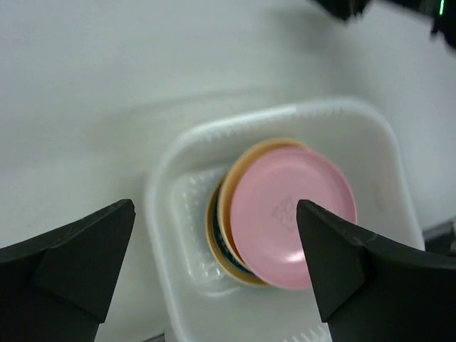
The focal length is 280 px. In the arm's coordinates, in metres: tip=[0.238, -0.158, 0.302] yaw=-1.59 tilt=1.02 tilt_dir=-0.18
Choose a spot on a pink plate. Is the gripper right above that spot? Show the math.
Pink plate: at (288, 174)
Where the gripper would land: (177, 205)
Gap right in the picture: about 0.165 m
Gap up in the picture: about 0.047 m
Picture right, in the arm's axes = (cos(yaw), sin(yaw)) = (cos(-1.59), sin(-1.59)) = (-0.019, -1.000)
Picture up, in the arm's axes = (-sin(yaw), cos(yaw)) = (1.000, -0.019)
Move = gap right * picture right + gap up * picture up = 0.165 * (-0.019, -1.000) + 0.047 * (1.000, -0.019) = (0.044, -0.166) m
Goal = tip + move = (0.238, -0.158) + (0.044, -0.166) = (0.282, -0.324) m
Length of the move = sqrt(0.044^2 + (-0.166)^2) = 0.172 m
Lined up (within 0.02 m)? 0.172 >= 0.02, so no
